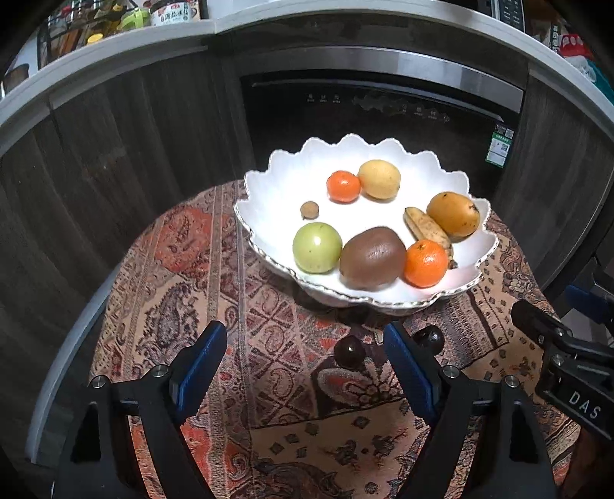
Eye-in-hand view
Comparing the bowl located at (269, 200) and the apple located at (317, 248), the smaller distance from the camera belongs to the apple.
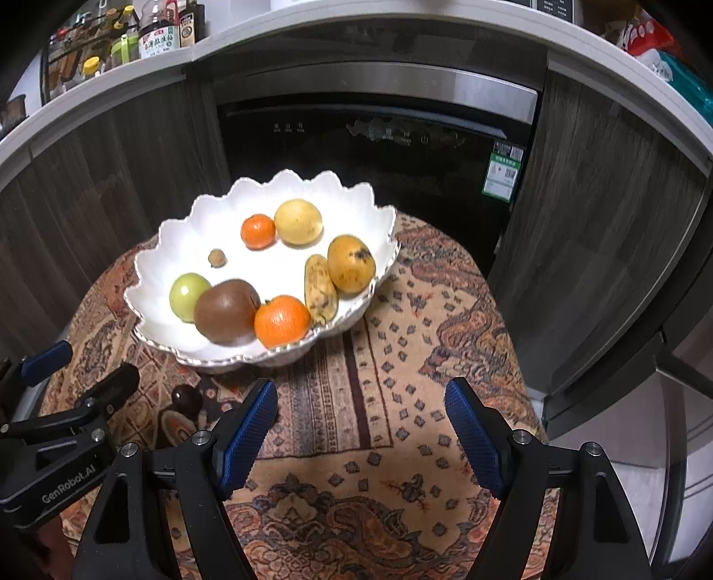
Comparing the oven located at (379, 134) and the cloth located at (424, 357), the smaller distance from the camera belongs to the cloth.
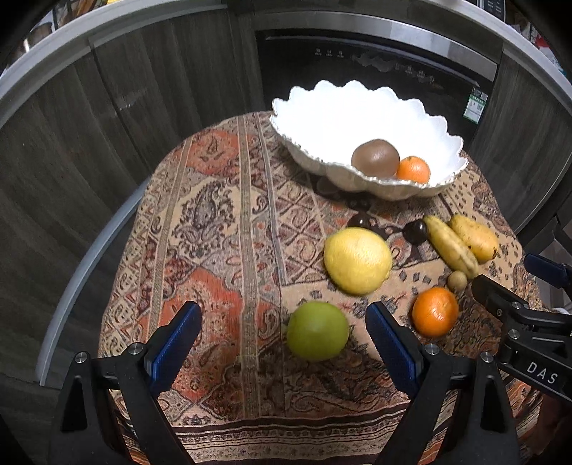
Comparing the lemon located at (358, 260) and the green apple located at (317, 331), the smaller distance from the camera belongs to the green apple.
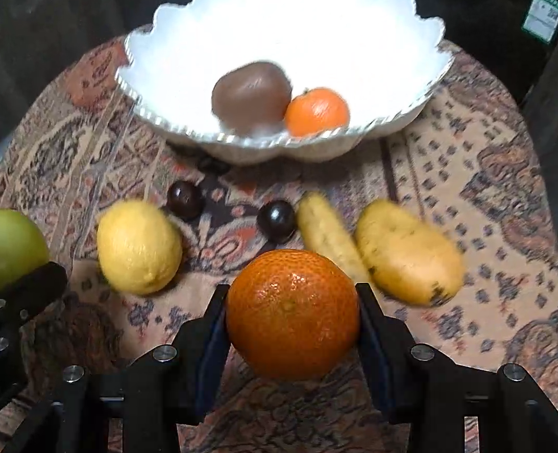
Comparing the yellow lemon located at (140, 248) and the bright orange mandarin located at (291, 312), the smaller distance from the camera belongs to the bright orange mandarin.
